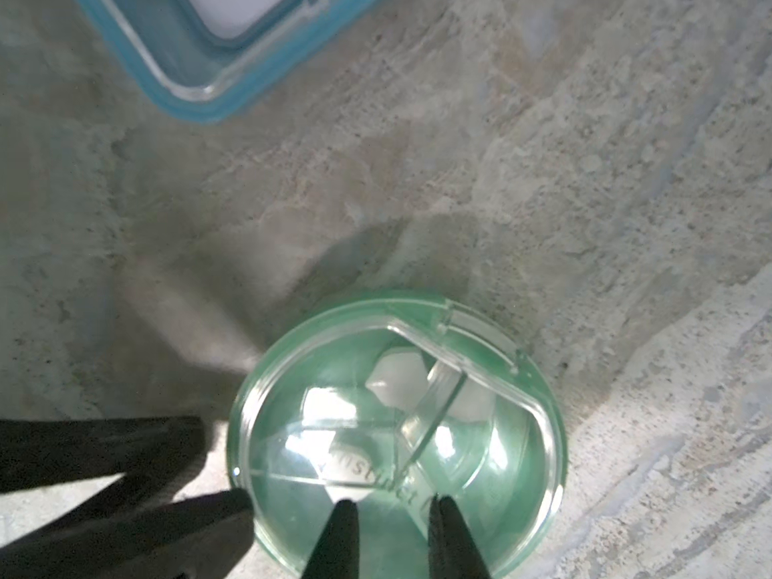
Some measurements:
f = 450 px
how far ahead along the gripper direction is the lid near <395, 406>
1.8 cm.
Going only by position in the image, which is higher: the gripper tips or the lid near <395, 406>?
The lid near <395, 406>.
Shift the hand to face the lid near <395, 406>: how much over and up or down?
Right: 0.3 cm / up: 1.3 cm.
